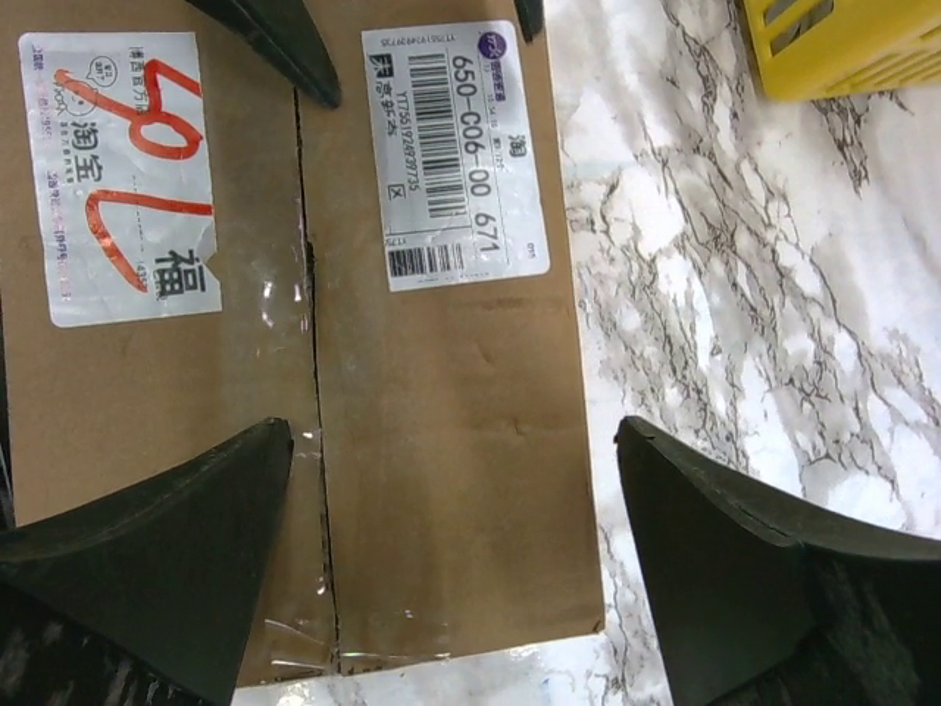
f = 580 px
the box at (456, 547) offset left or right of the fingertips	Right: 0.1 cm.
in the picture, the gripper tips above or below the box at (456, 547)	Above.
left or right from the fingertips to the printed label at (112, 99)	Left.
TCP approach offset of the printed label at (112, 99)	6.3 cm.
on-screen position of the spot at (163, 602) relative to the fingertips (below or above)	Below.
